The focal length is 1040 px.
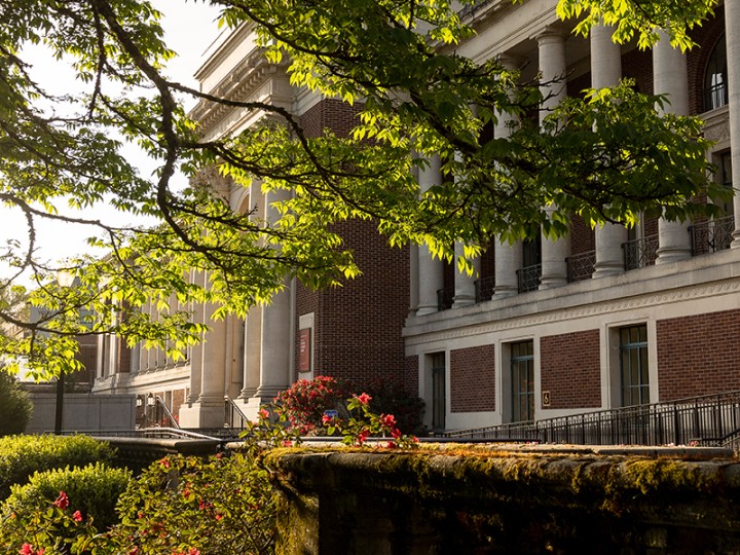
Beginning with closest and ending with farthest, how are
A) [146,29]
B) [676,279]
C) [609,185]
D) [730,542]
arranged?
1. [730,542]
2. [609,185]
3. [146,29]
4. [676,279]

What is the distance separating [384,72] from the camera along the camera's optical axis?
288 inches

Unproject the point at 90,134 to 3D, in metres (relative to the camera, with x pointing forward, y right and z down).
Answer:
(9.48, -2.47, -1.28)

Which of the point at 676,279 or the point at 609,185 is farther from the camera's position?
the point at 676,279

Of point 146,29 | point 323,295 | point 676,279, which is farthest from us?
point 323,295

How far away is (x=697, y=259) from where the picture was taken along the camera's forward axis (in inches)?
853

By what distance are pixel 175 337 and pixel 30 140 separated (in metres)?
2.42

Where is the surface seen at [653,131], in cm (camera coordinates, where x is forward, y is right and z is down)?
(711, 198, -102)

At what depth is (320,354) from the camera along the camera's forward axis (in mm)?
33176

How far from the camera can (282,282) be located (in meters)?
10.2

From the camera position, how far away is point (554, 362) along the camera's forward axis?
85.2 feet

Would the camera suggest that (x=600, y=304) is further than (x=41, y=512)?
Yes

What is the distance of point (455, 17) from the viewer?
31.4ft

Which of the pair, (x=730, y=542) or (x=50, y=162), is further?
(x=50, y=162)

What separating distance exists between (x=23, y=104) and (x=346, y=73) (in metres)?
2.73

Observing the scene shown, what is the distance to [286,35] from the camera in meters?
8.00

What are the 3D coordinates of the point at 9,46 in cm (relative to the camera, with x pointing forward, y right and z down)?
(945, -316, -204)

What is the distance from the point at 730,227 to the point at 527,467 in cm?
2143

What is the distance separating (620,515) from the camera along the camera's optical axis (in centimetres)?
282

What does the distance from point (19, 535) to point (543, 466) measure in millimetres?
5691

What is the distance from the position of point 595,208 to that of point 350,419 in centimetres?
244

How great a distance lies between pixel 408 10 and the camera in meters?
8.24

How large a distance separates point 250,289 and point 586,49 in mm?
21978
